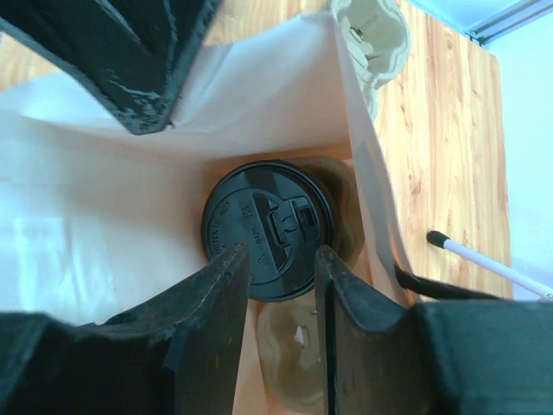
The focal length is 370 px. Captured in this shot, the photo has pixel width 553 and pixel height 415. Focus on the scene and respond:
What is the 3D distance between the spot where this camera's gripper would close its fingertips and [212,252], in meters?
0.115

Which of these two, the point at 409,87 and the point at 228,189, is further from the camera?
the point at 409,87

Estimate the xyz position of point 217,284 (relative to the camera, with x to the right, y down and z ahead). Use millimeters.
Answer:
(-16, 21, 102)

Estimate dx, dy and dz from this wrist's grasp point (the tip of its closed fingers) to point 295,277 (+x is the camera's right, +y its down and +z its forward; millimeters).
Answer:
(10, 27, 82)

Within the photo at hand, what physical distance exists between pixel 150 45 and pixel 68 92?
0.170ft

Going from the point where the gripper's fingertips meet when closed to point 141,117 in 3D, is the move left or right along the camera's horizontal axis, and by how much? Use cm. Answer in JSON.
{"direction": "left", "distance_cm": 4.3}

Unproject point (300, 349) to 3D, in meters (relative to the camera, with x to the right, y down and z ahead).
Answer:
(0.023, 0.136, 0.354)

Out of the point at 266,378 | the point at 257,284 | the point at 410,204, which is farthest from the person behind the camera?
the point at 410,204

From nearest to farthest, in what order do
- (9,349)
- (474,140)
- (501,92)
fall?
(9,349)
(474,140)
(501,92)

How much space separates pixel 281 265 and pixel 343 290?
143mm

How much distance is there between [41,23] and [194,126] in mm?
75

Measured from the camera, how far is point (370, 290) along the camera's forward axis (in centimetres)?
9.3

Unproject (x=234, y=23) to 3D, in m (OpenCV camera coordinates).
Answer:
(-0.043, -0.191, 0.385)

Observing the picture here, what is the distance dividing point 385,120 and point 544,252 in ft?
1.141

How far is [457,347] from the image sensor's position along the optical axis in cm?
3.1

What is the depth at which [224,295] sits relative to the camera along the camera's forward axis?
0.111 metres

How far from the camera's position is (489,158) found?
0.605 meters

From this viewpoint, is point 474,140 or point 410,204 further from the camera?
point 474,140

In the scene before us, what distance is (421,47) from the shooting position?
1.788 feet

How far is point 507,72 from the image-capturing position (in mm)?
646

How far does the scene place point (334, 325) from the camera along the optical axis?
89mm

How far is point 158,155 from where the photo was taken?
210 millimetres

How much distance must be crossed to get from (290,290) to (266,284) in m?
0.016

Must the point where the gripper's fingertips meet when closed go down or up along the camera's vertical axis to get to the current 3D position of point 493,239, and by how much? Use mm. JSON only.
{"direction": "down", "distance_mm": 34}

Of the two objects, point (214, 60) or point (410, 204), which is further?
point (410, 204)

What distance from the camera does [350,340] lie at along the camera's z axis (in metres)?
0.063

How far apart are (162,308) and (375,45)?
428mm
